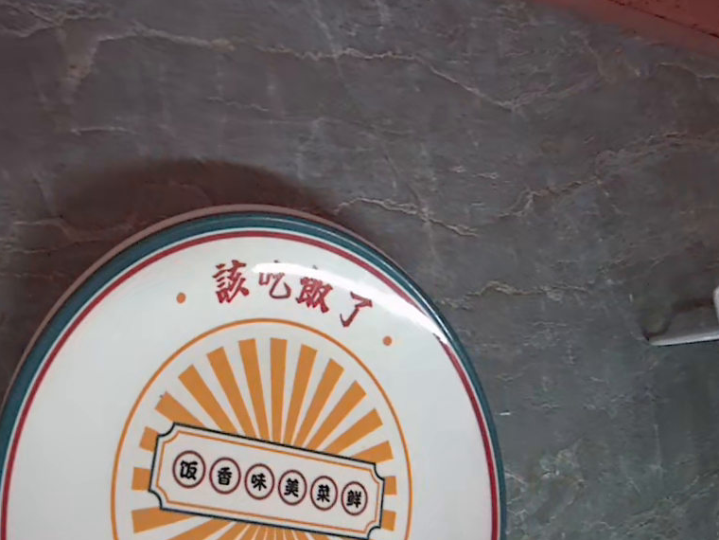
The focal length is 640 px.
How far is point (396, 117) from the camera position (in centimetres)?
32.5

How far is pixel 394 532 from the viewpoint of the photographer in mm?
265

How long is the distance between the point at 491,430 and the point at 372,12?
0.19m

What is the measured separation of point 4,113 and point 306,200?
12.7 cm

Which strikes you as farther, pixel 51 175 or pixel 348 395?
pixel 348 395

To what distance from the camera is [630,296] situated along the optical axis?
38.5 cm

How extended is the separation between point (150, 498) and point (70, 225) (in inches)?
3.94

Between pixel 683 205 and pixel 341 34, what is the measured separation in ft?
0.78

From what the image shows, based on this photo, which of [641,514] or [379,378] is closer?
[379,378]

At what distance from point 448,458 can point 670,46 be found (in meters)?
0.30

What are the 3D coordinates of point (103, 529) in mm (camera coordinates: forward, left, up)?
(200, 88, -83)

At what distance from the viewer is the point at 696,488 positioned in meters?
0.38

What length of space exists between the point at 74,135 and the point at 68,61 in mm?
28

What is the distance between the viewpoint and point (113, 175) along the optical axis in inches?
9.60

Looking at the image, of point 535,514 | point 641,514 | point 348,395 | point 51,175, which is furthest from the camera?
point 641,514

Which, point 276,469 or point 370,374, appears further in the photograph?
point 370,374

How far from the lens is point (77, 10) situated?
0.818 ft

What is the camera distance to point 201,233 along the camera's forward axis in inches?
9.04

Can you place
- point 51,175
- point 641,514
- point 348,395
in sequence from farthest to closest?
point 641,514 → point 348,395 → point 51,175

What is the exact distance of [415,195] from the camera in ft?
1.05

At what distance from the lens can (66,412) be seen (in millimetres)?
197

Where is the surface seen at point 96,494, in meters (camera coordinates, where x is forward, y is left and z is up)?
(0.201, 0.090, -0.072)

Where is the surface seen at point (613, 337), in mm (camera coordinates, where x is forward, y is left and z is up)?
(371, -133, -37)
